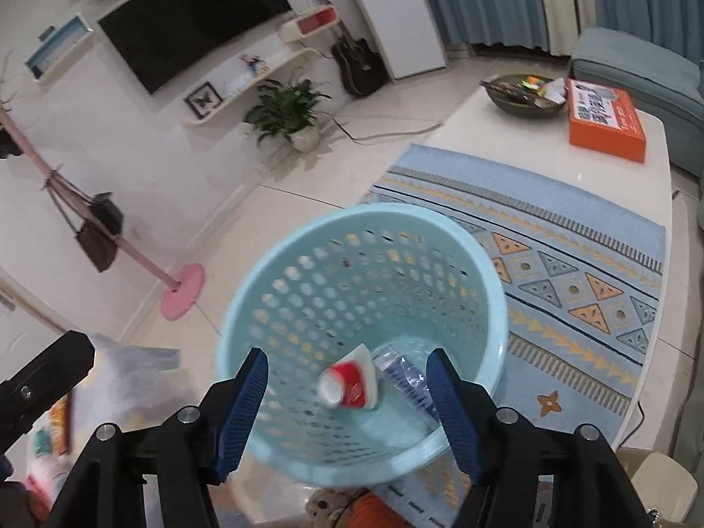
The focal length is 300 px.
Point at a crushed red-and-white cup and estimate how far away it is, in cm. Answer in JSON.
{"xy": [348, 385], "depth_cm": 38.2}
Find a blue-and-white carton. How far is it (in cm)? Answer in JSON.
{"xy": [407, 381], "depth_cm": 38.3}
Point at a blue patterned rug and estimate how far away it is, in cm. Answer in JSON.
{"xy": [572, 266], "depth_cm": 41.8}
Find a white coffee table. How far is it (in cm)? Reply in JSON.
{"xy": [523, 133], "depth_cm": 63.0}
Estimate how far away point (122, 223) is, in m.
1.13
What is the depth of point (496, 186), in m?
0.57
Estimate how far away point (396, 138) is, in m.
1.52
